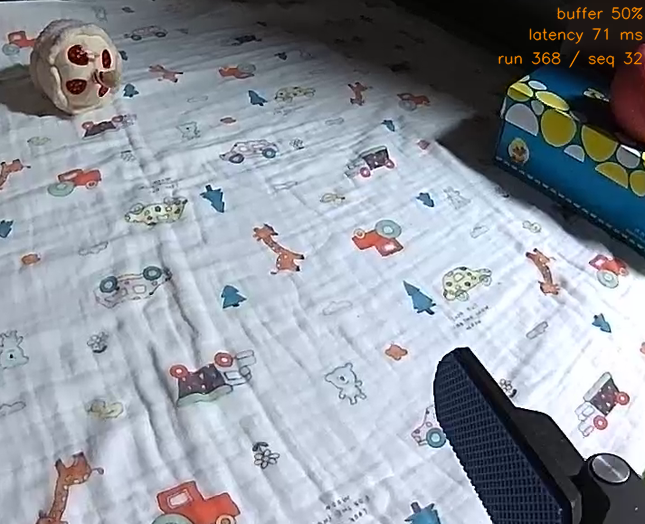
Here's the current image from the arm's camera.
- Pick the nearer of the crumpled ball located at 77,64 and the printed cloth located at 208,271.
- the printed cloth
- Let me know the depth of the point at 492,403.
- 3.8 inches
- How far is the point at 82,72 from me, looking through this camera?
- 17.3 inches
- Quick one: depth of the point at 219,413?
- 11.7 inches
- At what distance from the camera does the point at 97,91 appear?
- 18.4 inches
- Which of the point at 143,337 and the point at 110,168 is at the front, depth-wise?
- the point at 143,337
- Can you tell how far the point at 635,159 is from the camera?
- 16.4 inches
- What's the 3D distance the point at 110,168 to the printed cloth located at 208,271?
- 5.4 inches
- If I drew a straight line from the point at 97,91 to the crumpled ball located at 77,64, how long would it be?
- 1.4 inches
